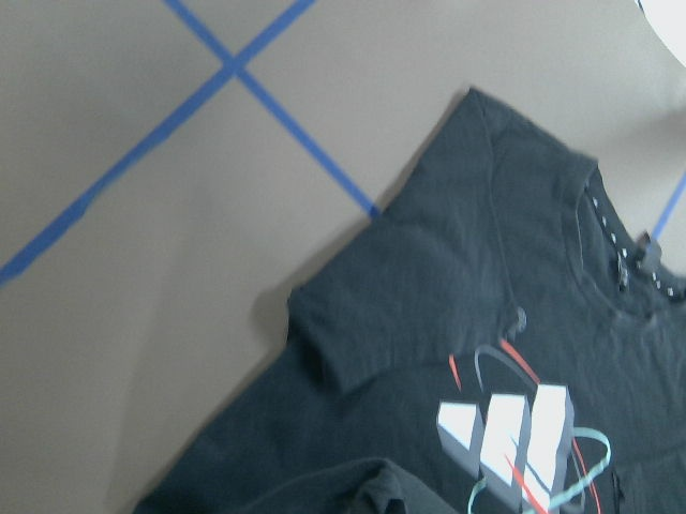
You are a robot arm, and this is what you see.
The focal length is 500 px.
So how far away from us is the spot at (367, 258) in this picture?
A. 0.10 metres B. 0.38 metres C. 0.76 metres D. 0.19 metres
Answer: B
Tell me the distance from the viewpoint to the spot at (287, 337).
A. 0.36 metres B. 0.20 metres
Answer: A
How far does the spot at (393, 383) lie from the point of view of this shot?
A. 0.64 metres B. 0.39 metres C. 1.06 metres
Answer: B
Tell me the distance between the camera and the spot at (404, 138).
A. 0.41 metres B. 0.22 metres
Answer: A
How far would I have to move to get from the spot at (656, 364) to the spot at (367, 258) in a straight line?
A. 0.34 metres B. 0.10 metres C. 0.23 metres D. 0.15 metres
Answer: A
